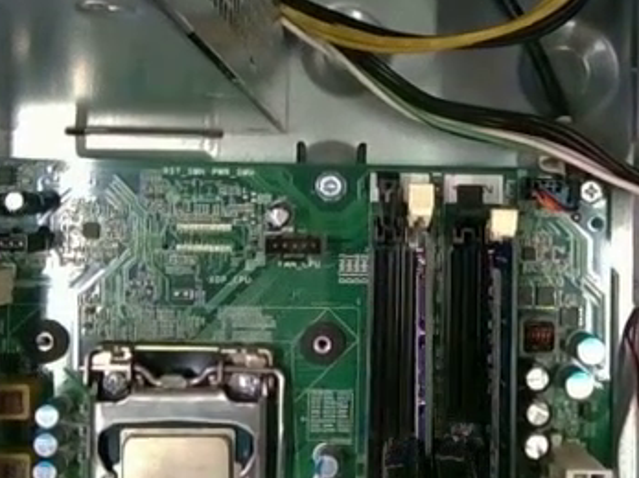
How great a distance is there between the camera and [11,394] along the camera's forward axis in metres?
0.203

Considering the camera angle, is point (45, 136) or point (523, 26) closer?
point (523, 26)

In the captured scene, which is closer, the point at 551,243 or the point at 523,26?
the point at 523,26

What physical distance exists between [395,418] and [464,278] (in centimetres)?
4.3

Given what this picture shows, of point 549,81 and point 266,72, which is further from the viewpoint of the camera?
point 549,81

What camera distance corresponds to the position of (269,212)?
19.5cm

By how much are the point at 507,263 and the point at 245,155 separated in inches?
3.10

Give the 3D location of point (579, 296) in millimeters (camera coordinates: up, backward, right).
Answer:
(-16, -201, 73)

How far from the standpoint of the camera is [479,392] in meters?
0.191

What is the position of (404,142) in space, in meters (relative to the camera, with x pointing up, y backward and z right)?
(0.028, -0.210, 0.025)

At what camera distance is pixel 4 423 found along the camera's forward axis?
20.8 cm

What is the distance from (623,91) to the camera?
0.207 metres

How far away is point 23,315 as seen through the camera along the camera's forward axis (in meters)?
0.208

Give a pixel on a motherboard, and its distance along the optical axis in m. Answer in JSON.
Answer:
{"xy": [221, 230], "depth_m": 0.204}

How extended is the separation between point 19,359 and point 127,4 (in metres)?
0.159

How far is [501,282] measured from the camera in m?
0.186

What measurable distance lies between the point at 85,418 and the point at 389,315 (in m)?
0.086

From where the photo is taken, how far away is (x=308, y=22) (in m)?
0.185
